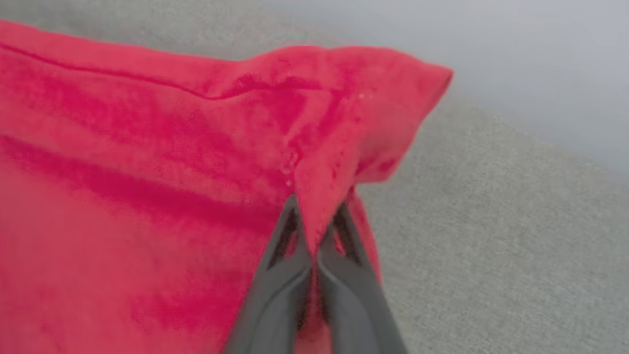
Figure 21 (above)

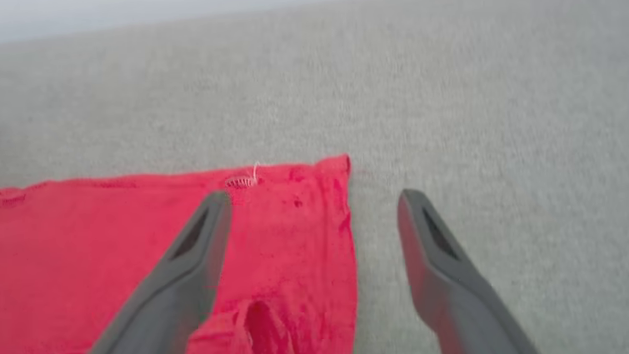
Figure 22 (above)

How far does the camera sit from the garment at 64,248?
Close to 25.4 centimeters.

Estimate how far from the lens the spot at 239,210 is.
Close to 24.3 centimeters.

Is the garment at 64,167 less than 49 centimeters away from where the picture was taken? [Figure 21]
Yes

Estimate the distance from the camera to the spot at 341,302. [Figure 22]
The camera is 21.4 centimeters from the spot at 341,302.

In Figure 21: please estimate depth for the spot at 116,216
Around 23.8 centimeters.

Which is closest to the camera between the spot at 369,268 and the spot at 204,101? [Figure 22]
Going with the spot at 369,268.

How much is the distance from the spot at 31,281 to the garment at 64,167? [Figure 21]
Somewhere around 6.5 centimeters.

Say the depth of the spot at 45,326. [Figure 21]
It's roughly 22.3 centimeters from the lens.

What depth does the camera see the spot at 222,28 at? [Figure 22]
37.4 centimeters or so.

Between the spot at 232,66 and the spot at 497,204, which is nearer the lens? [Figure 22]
Looks like the spot at 497,204.

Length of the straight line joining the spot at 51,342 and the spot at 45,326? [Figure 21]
roughly 0.9 centimeters

